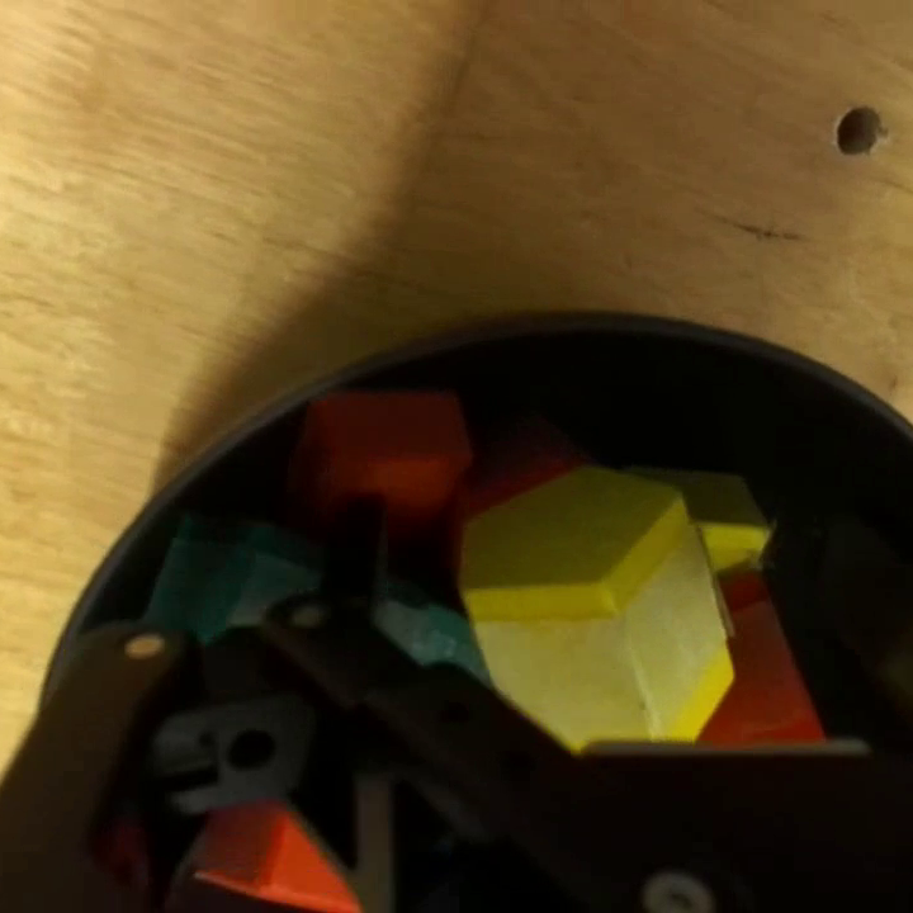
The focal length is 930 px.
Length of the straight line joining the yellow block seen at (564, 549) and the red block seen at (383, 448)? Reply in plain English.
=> Close to 3.8 centimetres.
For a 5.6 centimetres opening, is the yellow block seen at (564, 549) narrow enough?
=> Yes.
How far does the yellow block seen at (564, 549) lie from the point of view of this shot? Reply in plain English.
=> Somewhere near 15.1 centimetres.
